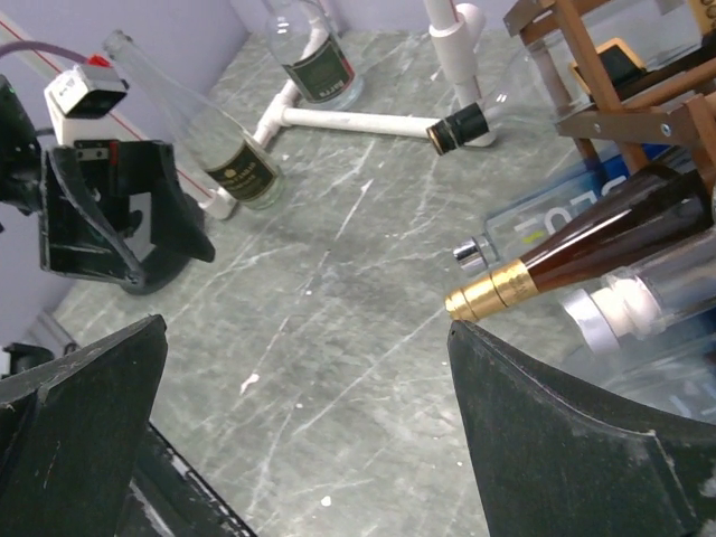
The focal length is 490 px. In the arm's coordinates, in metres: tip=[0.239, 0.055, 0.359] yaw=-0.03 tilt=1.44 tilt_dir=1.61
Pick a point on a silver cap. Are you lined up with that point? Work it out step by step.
Silver cap: pixel (581, 307)
Spot straight below the gripper: (519, 479)
Gap right in the image ≈ 0.078 m
Gap up in the image ≈ 0.039 m
Image right, in the arm's axes = (cos(yaw), sin(yaw)) = (cos(-0.03), sin(-0.03)) = (1.000, -0.030)
Image up, in the arm's axes = (-sin(yaw), cos(yaw)) = (0.030, 1.000)
Move = gap right · image right + gap up · image up = 0.078 · (1.000, -0.030) + 0.039 · (0.030, 1.000) = (0.079, 0.037) m
Goal = tip + move = (0.239, 0.055) + (0.079, 0.037) = (0.318, 0.092) m
Distance to move = √(0.079² + 0.037²) = 0.087 m
Lined up (within 0.02 m)? 0.087 ≥ 0.02, so no
